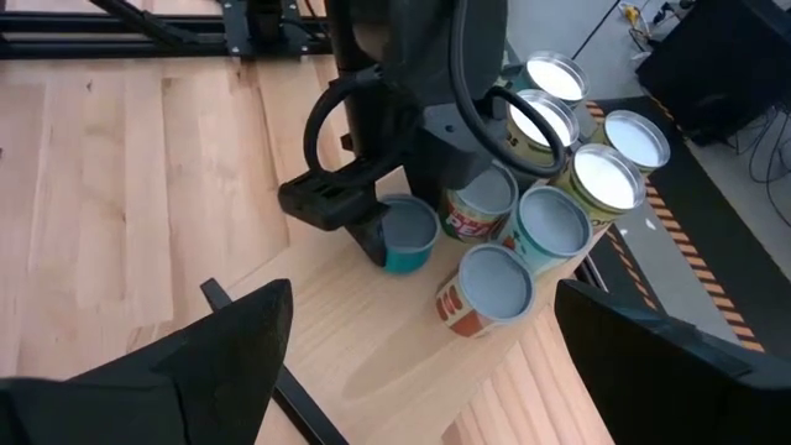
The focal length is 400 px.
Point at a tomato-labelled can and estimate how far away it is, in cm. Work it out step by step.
Pixel: (487, 292)
Endpoints: (451, 329), (519, 260)
Span in the image = sqrt((519 - 451)^2 + (329 - 260)^2) = 97 px
Real span ≈ 8.1 cm
Distance = focal length * real span / span in the image = 400 * 8.1 / 97 = 33.4 cm
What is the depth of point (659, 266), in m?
1.726
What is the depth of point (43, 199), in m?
0.465
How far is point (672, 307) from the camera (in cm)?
164.3
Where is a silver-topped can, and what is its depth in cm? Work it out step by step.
Pixel: (600, 179)
Endpoints: (574, 155), (627, 210)
Span in the image = sqrt((627 - 574)^2 + (210 - 155)^2) = 76 px
Real span ≈ 6.3 cm
Distance = focal length * real span / span in the image = 400 * 6.3 / 76 = 33.2 cm
